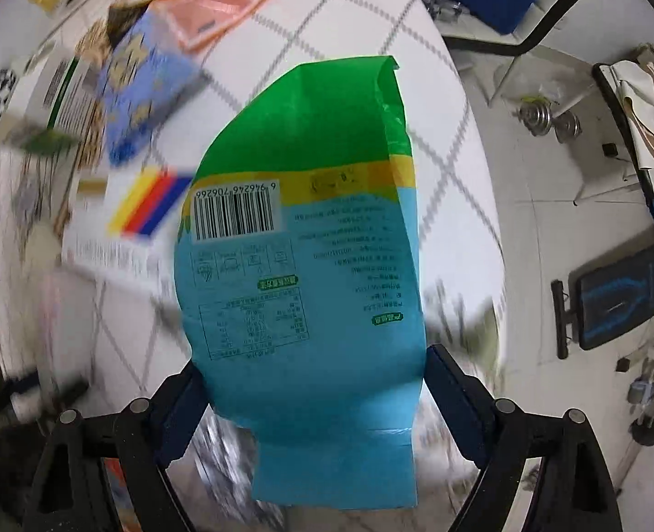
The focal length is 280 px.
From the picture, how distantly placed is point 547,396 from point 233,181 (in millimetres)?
1209

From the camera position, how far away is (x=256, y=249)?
0.09 meters

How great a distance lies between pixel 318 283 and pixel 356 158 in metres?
0.04

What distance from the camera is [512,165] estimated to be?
0.76 meters

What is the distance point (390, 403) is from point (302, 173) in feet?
0.29

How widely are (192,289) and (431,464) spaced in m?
0.15

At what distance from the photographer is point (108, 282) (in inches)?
5.76

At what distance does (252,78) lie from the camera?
132 mm

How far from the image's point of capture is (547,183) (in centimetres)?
74.8

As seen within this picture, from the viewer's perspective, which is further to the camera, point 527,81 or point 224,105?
point 527,81

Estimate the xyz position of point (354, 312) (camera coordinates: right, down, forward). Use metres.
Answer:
(0.009, 0.015, 0.092)

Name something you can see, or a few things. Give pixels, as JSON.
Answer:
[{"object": "black stand", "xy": [621, 293]}]

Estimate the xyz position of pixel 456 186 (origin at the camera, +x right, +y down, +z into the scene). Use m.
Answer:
(0.062, -0.038, 0.122)

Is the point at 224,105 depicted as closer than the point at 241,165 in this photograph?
No

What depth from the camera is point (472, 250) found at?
122 millimetres

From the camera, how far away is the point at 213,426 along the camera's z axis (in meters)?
0.14

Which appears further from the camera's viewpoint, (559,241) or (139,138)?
(559,241)

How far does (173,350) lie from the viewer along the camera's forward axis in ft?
0.46
